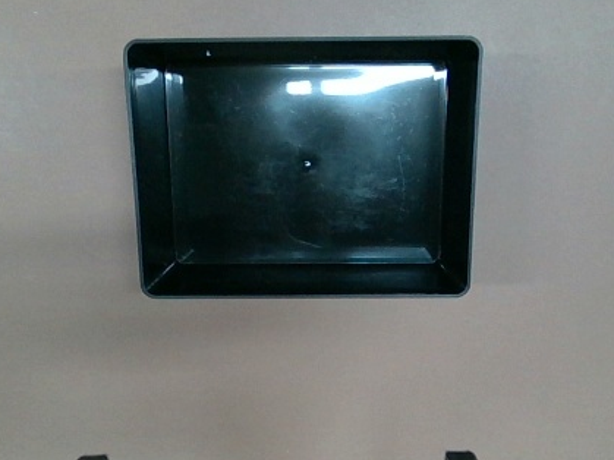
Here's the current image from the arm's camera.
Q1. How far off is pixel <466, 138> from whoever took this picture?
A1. 54.6 cm

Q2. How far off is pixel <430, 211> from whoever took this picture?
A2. 62.2 cm

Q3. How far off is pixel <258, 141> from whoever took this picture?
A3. 61.5 cm

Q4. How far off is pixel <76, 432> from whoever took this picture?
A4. 68.5 cm

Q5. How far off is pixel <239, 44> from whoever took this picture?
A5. 52.5 cm

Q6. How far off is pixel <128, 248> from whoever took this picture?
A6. 64.2 cm

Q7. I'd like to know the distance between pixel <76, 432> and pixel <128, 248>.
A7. 24.6 cm

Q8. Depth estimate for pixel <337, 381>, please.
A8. 66.1 cm

